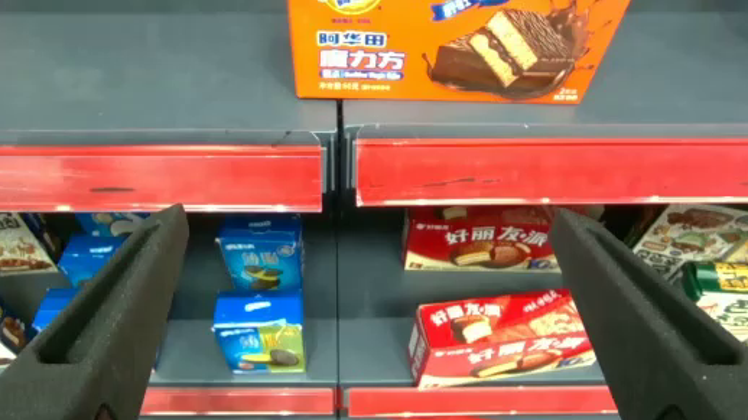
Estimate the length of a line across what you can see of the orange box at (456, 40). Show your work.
Real size ≈ 18.4 cm
Edge pixels: (292, 40), (610, 40)
Size in pixels = 610 - 292 = 318 px
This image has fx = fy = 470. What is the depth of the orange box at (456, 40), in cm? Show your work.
Distance = focal length * real size / size in pixels = 470 * 18.4 / 318 = 27.2 cm
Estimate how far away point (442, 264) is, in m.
0.708
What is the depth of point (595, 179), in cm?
29.9
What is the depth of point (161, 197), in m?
0.300
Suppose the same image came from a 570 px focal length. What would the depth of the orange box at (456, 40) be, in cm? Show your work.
Distance = focal length * real size / size in pixels = 570 * 18.4 / 318 = 33.0 cm
